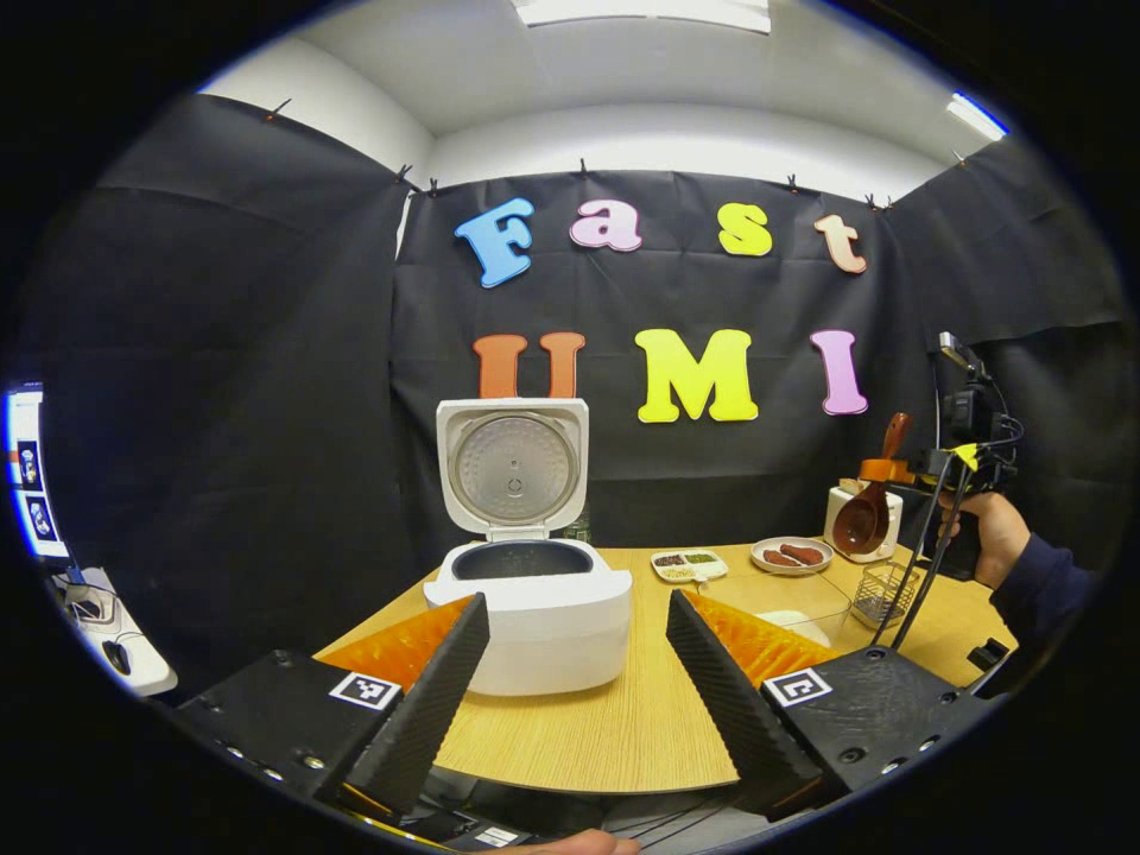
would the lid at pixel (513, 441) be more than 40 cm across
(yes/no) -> no
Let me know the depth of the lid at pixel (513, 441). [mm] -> approx. 540 mm
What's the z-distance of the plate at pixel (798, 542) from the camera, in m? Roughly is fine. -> approx. 0.77 m
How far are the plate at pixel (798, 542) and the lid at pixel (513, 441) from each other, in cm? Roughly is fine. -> approx. 71 cm
